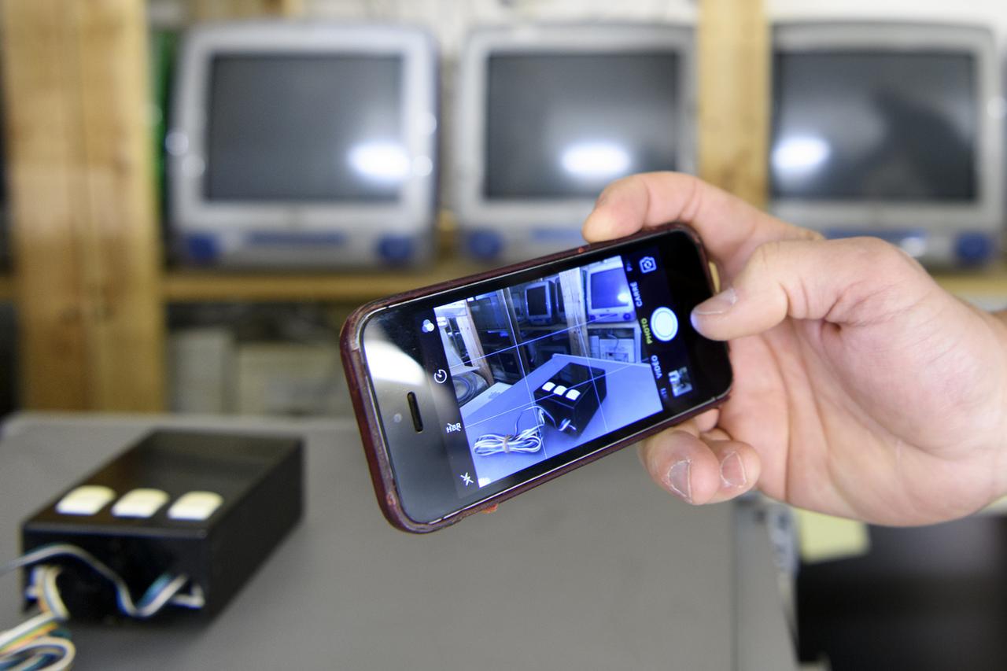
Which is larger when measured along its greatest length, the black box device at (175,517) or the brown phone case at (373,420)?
brown phone case
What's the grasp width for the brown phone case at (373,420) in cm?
7.2
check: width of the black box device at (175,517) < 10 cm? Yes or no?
yes
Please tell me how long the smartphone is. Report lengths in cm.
12.8
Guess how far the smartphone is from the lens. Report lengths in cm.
49.3
